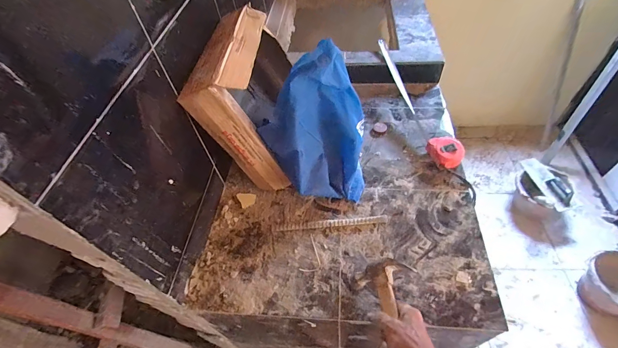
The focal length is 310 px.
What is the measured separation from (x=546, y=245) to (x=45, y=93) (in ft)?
6.046

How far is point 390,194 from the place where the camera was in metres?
0.737

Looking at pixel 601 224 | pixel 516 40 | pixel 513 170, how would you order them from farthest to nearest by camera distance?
pixel 516 40 > pixel 513 170 > pixel 601 224

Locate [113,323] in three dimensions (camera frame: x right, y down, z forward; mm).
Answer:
(-623, 474, 987)

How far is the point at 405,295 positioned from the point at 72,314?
96.8cm

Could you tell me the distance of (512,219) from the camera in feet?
5.016

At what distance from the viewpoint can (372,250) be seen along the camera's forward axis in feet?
2.135

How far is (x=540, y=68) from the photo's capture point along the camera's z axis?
1793 mm

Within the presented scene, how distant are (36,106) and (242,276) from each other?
445 millimetres

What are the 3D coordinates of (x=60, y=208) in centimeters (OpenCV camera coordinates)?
(-27.7, 3.8, 34.5)

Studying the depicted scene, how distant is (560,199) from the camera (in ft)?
4.417

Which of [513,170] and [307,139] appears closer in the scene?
[307,139]

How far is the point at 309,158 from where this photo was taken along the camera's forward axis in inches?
26.59

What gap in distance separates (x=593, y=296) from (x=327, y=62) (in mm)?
1480

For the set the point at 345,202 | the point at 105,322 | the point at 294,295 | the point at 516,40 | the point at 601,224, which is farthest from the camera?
the point at 516,40

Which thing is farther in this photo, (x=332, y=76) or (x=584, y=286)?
(x=584, y=286)

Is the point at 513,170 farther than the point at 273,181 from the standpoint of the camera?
Yes

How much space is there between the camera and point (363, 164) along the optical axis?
800 millimetres

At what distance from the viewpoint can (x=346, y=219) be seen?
69.0 centimetres

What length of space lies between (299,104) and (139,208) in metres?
0.341

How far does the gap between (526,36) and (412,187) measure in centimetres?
174.7

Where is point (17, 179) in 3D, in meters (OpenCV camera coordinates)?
(-0.285, 0.006, 0.304)

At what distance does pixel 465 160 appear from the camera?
5.927 feet
